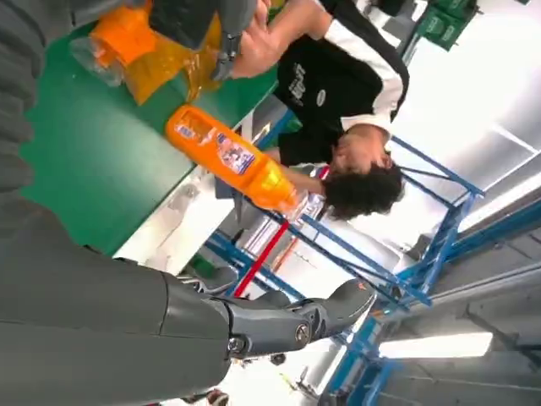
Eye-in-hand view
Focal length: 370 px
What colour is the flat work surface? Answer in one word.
Green
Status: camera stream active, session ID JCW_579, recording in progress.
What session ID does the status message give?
The session ID is JCW_579.
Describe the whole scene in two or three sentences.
The view is tilted and nearly upside down, showing a green surface with orange bottles or containers on it and grey robot parts around the edges. A person with dark curly hair, wearing a black and white top, is reaching towards the items. Behind them is a bright indoor workspace with blue metal framing and ceiling lights.
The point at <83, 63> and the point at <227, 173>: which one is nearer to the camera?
Going with the point at <83, 63>.
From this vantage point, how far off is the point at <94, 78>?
Roughly 49.2 centimeters.
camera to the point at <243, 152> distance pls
Looks like 67.1 centimeters.
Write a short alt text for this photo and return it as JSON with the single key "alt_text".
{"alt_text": "Tilted robot camera view of orange bottles on a green surface, with a person reaching in and blue metal framing behind."}
